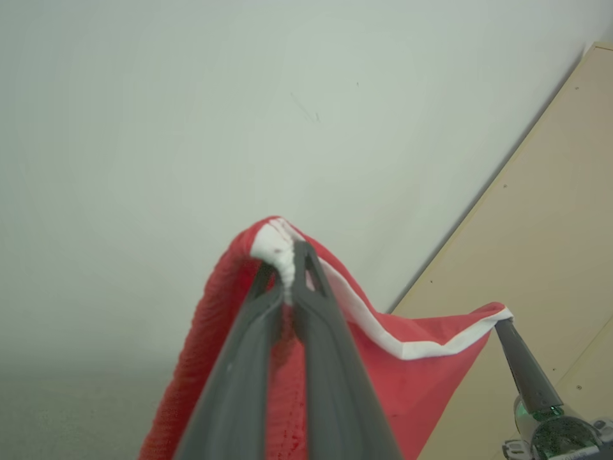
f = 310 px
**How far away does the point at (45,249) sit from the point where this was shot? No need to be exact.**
16 in

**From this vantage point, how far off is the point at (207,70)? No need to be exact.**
18 in

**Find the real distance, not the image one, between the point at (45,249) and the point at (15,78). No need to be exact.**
9 in

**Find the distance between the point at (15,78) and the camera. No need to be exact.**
12 in

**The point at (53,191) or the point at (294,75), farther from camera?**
The point at (294,75)

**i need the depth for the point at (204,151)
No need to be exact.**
20 in

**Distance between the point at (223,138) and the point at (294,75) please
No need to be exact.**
7 in

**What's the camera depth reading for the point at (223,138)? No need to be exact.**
20 in

